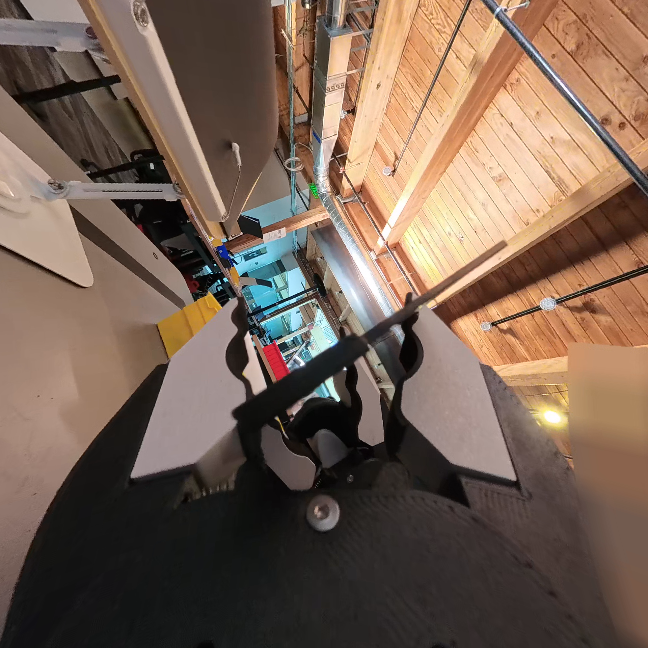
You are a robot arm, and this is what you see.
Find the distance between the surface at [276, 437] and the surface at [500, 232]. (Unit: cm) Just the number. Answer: 341.9
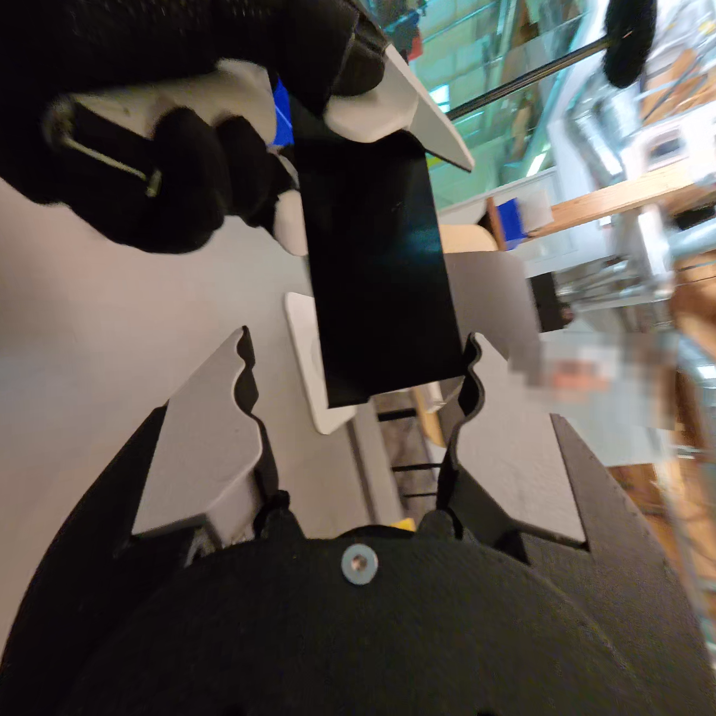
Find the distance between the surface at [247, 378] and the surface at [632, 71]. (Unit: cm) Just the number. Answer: 218.8
